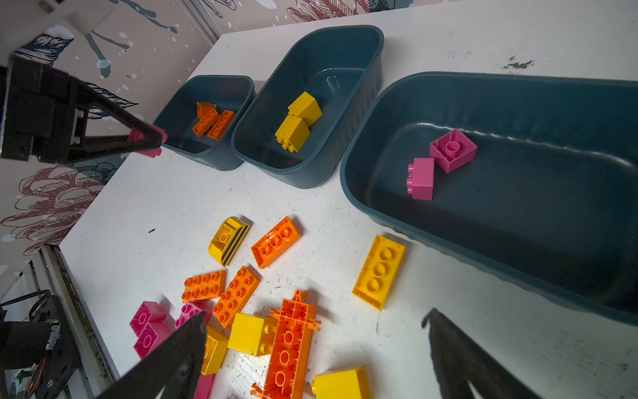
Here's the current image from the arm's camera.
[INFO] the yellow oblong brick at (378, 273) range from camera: 0.228 m
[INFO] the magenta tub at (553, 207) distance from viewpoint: 0.202 m
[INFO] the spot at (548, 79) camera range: 0.189 m
